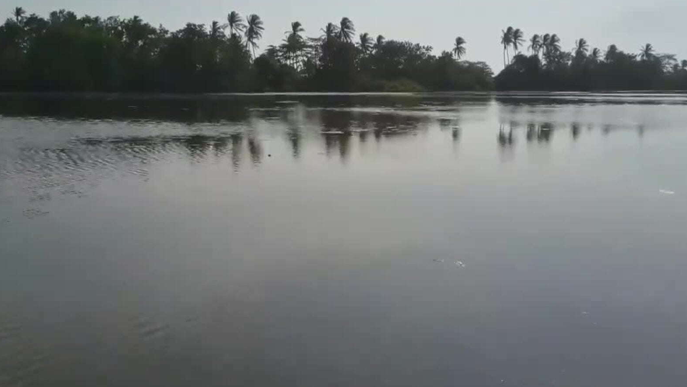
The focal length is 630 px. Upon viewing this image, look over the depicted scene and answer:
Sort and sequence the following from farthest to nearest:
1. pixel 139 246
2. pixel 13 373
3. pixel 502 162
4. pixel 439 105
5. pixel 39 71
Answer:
pixel 39 71, pixel 439 105, pixel 502 162, pixel 139 246, pixel 13 373

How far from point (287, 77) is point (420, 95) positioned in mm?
18038

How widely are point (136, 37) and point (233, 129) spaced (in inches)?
2063

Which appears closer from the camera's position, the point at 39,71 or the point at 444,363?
the point at 444,363

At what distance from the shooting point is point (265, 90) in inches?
2967

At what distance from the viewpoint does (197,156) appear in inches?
595

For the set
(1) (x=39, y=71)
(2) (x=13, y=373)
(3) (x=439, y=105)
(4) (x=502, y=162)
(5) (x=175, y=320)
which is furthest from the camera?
(1) (x=39, y=71)

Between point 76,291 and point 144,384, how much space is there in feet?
7.01

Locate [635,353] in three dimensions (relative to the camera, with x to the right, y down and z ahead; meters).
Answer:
(2.31, 1.27, 5.05)

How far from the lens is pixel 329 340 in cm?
515

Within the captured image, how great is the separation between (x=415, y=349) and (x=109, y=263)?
3.76m

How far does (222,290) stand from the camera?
623 cm

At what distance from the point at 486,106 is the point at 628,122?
15.5 m

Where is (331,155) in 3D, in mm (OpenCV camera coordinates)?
(-309, -940, 15743)

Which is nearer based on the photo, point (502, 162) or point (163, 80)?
point (502, 162)

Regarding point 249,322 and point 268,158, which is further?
point 268,158

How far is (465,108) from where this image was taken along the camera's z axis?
41.0 meters

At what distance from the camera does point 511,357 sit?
16.2ft

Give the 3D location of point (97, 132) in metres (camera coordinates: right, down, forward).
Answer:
(-7.98, -1.97, 20.20)

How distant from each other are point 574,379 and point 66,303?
442cm

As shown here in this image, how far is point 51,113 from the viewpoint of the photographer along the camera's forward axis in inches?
1170

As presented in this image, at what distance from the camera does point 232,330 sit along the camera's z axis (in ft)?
17.4

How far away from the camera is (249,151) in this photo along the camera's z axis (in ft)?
53.7
